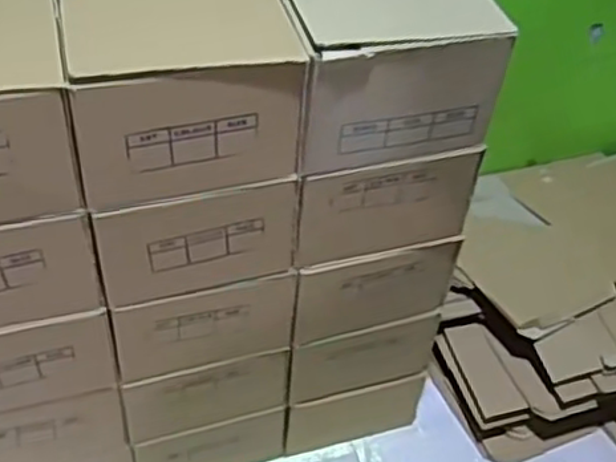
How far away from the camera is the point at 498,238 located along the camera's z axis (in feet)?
3.170

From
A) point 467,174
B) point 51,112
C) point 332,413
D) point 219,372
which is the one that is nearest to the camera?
point 51,112

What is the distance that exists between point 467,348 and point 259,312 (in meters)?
0.314

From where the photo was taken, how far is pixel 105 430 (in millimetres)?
692

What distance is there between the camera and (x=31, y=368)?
59.5cm

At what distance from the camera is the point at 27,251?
1.685ft

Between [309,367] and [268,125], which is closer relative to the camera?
[268,125]

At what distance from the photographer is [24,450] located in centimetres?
68.2

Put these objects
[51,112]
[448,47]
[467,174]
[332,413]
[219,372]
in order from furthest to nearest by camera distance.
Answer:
1. [332,413]
2. [219,372]
3. [467,174]
4. [448,47]
5. [51,112]

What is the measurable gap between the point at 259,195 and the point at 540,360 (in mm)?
412

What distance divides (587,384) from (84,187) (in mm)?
559

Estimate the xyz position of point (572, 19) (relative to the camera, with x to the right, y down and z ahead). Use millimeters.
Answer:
(320, -255, 935)

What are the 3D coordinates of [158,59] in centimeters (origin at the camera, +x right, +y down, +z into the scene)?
(-8.6, -9.9, 45.0)

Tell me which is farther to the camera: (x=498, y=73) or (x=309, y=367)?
(x=309, y=367)

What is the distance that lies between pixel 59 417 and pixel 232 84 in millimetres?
342

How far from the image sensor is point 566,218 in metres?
0.951

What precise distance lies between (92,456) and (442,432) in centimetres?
36.5

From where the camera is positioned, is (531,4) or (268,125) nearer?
(268,125)

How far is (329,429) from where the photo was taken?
827mm

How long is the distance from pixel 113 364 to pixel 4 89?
0.276m

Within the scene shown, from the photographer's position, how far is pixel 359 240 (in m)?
0.607

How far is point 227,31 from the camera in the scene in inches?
18.57

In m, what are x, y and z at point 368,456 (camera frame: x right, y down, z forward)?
(0.063, 0.231, 0.846)
